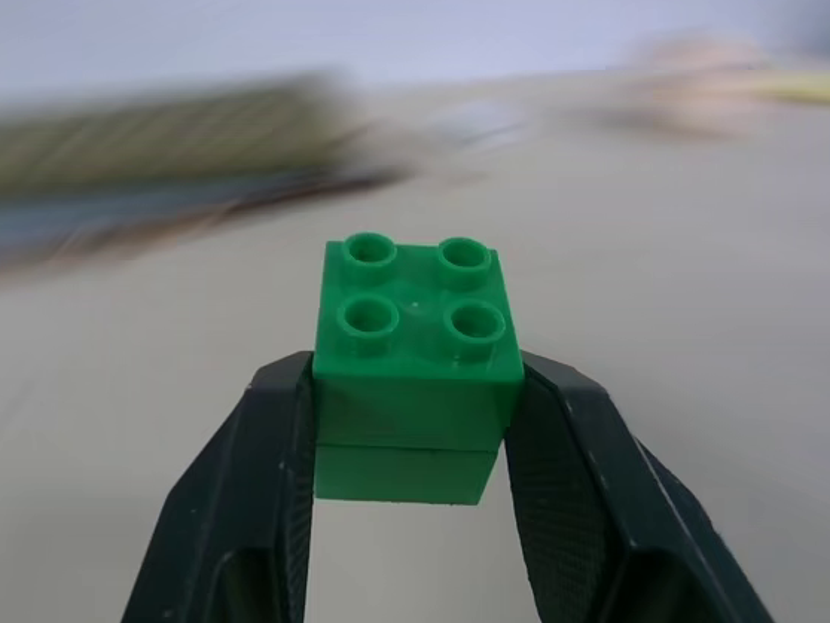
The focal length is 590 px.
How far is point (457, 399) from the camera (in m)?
0.088
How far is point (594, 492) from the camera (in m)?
0.063
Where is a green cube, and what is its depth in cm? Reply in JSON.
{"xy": [418, 365], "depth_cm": 8.7}
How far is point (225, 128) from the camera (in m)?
0.367
